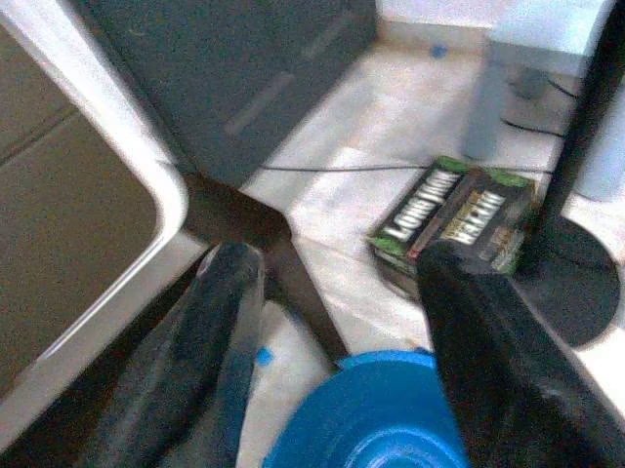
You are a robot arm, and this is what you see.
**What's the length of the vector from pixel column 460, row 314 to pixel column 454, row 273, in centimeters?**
0.9 centimetres or so.

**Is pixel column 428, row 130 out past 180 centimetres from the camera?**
No.

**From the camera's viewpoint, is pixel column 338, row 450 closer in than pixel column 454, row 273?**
No.

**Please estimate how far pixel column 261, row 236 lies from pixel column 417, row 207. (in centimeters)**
Close to 39.5 centimetres.

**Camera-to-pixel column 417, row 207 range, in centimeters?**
It's about 66.9 centimetres away.

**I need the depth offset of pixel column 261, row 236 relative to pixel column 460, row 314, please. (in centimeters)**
That's about 27.4 centimetres.

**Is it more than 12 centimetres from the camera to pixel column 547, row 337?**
No.

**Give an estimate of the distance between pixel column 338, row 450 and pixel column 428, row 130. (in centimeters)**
Close to 73.3 centimetres.

